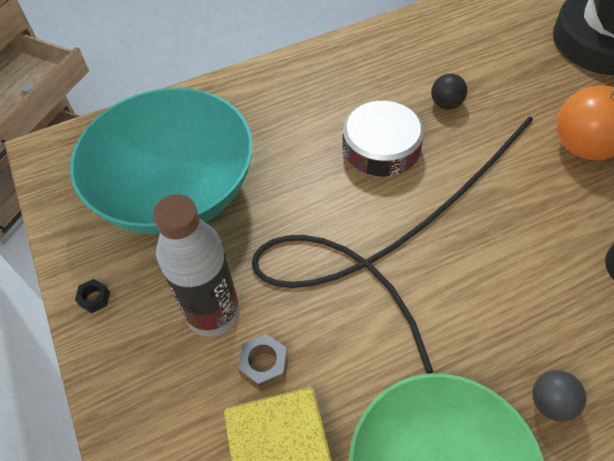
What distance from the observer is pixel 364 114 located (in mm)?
625

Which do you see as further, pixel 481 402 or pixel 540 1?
pixel 540 1

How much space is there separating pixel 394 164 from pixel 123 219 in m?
0.278

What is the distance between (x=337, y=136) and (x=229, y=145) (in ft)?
0.406

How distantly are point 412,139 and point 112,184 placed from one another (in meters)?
0.313

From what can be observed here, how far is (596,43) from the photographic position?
67.5 centimetres

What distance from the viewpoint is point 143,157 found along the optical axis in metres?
0.633

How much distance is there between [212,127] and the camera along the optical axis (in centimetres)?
62.6

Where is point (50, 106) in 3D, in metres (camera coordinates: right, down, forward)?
(-0.659, -0.318, 1.503)

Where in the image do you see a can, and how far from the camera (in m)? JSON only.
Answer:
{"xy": [382, 138], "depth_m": 0.605}

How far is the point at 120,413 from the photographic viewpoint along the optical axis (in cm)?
49.2

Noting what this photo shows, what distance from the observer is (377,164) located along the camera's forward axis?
0.601 metres

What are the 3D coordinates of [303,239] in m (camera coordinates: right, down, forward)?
(-0.003, 0.009, 0.577)

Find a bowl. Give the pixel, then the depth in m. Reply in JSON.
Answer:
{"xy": [161, 156], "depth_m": 0.639}

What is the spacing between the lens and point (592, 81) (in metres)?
0.691

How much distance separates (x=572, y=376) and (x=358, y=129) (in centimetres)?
31.0

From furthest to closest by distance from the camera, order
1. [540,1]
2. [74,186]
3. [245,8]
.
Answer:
1. [245,8]
2. [540,1]
3. [74,186]

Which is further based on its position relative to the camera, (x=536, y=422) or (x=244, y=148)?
(x=244, y=148)

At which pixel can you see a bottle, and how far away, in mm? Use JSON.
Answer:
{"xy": [195, 266], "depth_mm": 432}

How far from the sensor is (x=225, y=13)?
2.183m
